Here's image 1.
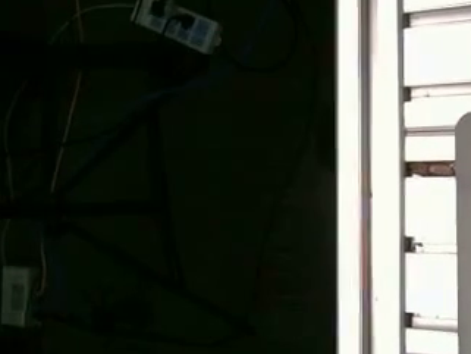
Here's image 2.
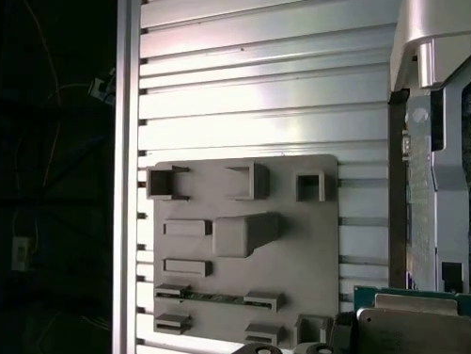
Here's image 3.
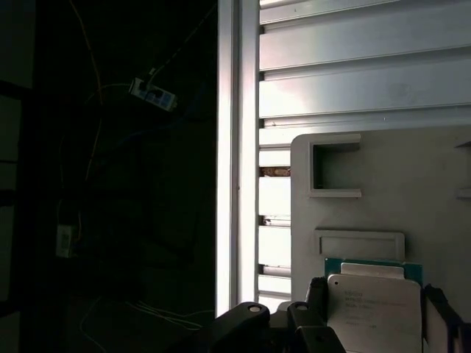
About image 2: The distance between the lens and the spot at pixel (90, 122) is 5 feet.
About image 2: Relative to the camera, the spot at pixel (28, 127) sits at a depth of 5 feet.
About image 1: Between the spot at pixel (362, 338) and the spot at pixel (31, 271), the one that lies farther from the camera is the spot at pixel (31, 271).
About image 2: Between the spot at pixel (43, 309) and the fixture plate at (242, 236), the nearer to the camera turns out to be the fixture plate at (242, 236).
